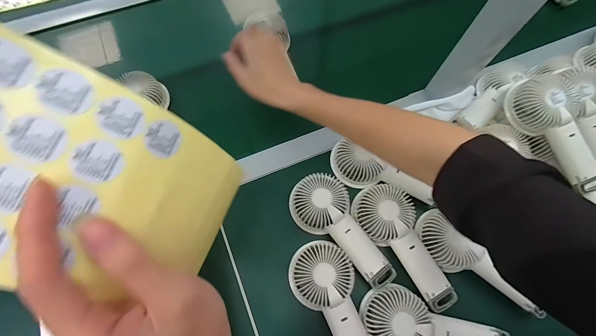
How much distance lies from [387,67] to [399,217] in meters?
0.560

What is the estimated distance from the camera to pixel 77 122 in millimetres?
144

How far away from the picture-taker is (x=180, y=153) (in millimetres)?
184

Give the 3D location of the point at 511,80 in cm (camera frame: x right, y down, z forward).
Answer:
(35.7, -14.6, 47.1)

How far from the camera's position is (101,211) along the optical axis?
149 millimetres

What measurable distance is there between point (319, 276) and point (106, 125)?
0.977ft

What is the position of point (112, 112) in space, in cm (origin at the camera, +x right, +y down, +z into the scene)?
(-10.1, -3.0, 15.4)

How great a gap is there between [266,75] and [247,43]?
60 millimetres

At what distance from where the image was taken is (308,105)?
37.5 cm

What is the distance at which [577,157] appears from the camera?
0.398m

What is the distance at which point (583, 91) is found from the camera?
0.431 metres

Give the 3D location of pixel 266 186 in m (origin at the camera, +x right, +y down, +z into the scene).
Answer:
(-0.049, 0.029, 0.446)

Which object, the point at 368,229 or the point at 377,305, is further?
the point at 368,229

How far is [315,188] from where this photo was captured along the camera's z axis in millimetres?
413

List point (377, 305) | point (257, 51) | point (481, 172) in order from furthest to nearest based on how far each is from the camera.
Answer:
point (257, 51), point (377, 305), point (481, 172)

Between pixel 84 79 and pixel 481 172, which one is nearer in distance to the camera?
pixel 84 79

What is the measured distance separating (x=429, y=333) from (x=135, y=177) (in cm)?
36.8

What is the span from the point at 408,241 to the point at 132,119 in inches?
14.09

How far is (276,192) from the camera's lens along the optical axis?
1.487ft

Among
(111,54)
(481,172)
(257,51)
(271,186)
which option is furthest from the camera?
(111,54)

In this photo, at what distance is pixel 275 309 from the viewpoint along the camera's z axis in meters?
0.392

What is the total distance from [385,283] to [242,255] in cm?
20.3

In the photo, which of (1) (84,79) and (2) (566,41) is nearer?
(1) (84,79)
